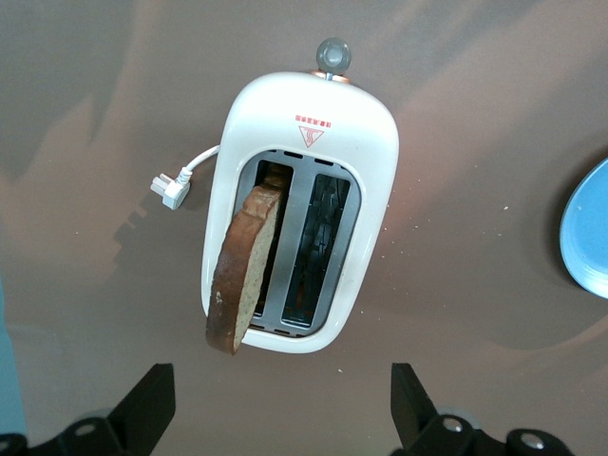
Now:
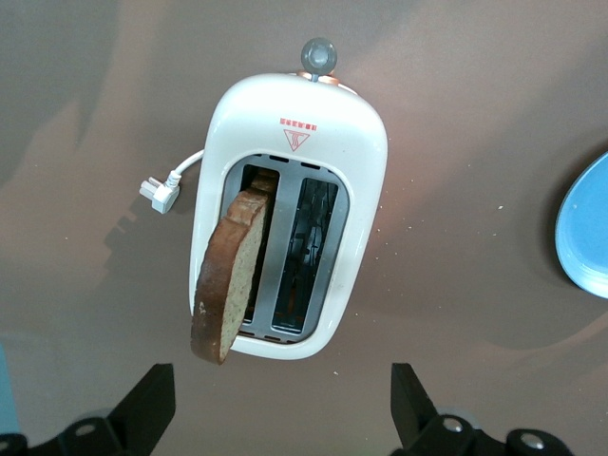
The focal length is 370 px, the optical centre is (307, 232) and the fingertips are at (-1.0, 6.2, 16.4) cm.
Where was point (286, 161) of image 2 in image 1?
[300, 157]
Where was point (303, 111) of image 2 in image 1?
[318, 109]
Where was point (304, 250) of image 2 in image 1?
[313, 246]
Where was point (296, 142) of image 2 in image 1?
[311, 138]
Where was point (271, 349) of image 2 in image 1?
[280, 342]
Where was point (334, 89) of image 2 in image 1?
[349, 88]
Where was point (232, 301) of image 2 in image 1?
[246, 292]
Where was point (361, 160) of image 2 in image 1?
[374, 157]
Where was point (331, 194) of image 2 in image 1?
[340, 192]
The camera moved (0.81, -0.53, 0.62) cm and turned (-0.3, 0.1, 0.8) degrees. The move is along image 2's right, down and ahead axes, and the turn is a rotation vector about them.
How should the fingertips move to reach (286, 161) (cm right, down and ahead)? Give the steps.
In image 1: (300, 157)
Lens distortion: small
With the camera's turn undone = (300, 157) rotated by (0.3, -0.1, -0.8) degrees = (298, 155)
Shift in x = 298 − 286 = 12 px
Pixels from centre = 298 − 307 = -9 px
Depth = (focal length × move right − pixels from centre × move ahead) / shift = (370 × 0.81 − (-9) × 0.62) / 12 = (299.7 − (-5.58)) / 12 = 305.28 / 12 = 25.4 cm
Right of the camera = (x − centre x) × depth / focal length = (286 − 307) × 25.4 / 370 = -1.4 cm
Down from the camera = (y − centre y) × depth / focal length = (161 − 232) × 25.4 / 370 = -4.9 cm
From the fingertips = (right, down, depth) − fingertips = (-1.4, -4.9, 25.4) − (-1.0, 6.2, 16.4) = (-0.4, -11.1, 9.0) cm
Would the fingertips close on that exact spot? no
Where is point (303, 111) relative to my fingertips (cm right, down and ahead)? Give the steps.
In image 1: (318, 109)
Lens distortion: small
With the camera's turn undone = (318, 109) rotated by (0.3, -0.1, -0.8) degrees = (316, 107)
Shift in x = 316 − 303 = 13 px
Pixels from centre = 316 − 307 = 9 px
Depth = (focal length × move right − pixels from centre × move ahead) / shift = (370 × 0.81 − 9 × 0.62) / 13 = (299.7 − 5.58) / 13 = 294.12 / 13 = 22.6 cm
Right of the camera = (x − centre x) × depth / focal length = (303 − 307) × 22.6 / 370 = -0.2 cm
Down from the camera = (y − centre y) × depth / focal length = (111 − 232) × 22.6 / 370 = -7.4 cm
From the fingertips = (right, down, depth) − fingertips = (-0.2, -7.4, 22.6) − (-1.0, 6.2, 16.4) = (0.8, -13.6, 6.2) cm
Would the fingertips close on that exact spot? no
